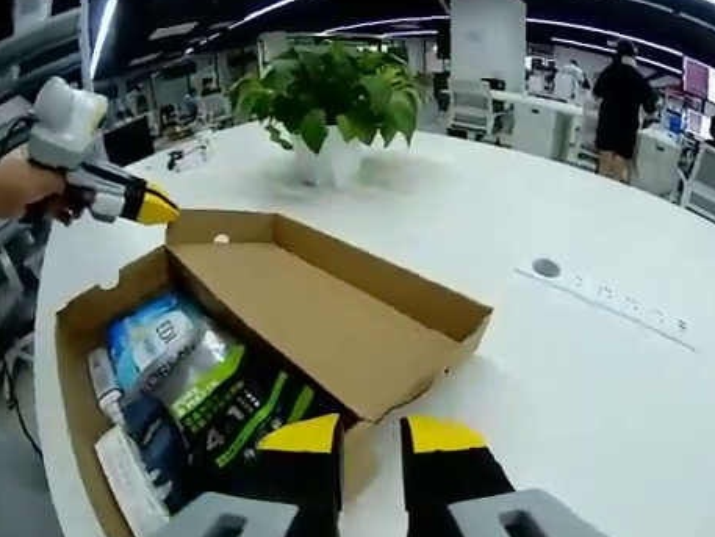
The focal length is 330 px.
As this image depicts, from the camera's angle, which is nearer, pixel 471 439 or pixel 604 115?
pixel 471 439

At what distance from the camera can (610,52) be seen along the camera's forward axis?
3.42m

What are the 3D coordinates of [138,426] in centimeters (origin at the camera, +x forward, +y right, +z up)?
(18.3, -16.2, -11.5)

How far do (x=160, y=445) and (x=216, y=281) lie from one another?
14.2cm

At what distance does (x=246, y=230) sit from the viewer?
0.40 m

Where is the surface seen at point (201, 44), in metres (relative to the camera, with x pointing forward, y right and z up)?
(4.927, -3.169, 4.464)

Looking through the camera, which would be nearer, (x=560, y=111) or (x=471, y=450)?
(x=471, y=450)

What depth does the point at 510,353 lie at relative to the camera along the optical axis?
27.7 cm

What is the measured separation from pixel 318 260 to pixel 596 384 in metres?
0.32

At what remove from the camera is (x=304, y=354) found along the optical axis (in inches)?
7.52

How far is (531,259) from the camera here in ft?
1.30

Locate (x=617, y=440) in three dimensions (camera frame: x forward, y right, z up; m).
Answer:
(0.178, 0.210, -0.141)

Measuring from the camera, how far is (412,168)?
2.366 ft

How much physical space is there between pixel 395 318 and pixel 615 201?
0.63 m

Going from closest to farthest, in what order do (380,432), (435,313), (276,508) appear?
(276,508)
(380,432)
(435,313)

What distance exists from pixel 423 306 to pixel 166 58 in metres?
7.23

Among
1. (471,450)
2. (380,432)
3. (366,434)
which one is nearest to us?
(471,450)

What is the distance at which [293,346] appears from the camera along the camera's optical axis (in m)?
0.20

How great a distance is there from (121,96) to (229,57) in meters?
2.31

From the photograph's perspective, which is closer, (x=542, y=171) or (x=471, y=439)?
(x=471, y=439)

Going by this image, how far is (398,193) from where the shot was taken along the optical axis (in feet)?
1.98

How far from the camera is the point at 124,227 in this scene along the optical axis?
60.4cm

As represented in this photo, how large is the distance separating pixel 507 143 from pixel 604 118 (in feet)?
3.70
